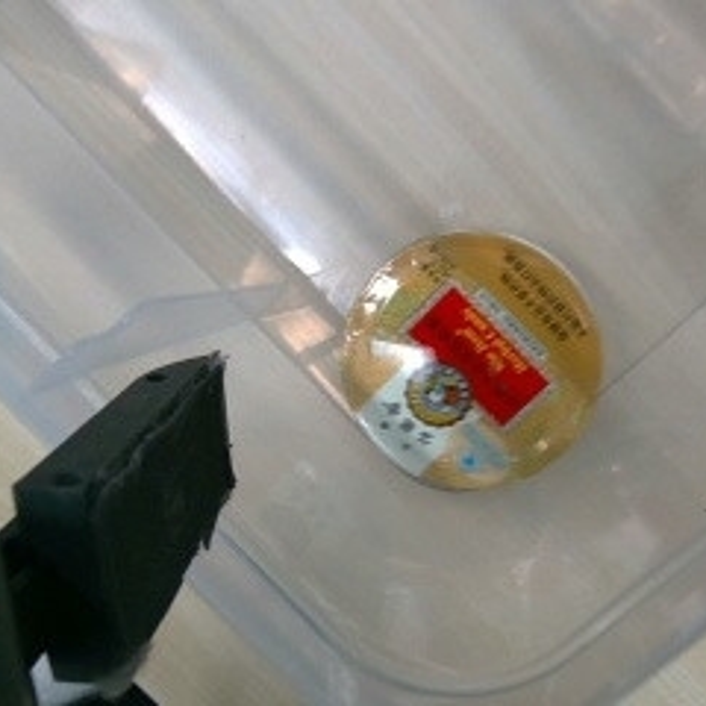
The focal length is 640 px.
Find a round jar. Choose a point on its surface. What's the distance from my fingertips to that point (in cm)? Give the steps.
Where the fingertips would meet: pixel (470, 390), depth ≈ 11.2 cm
Round jar: pixel (469, 354), depth ≈ 16.6 cm
Forward = object depth − fingertip depth = 16.6 − 11.2 = 5.4 cm
Right of the fingertips ≈ 0.4 cm
Down from the fingertips ≈ -0.6 cm
Total distance = √(forward² + right² + down²) = √(5.4² + 0.4² + (-0.6)²) = 5.4 cm
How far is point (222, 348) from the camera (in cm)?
20.2
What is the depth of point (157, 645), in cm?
21.8
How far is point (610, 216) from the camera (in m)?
0.188
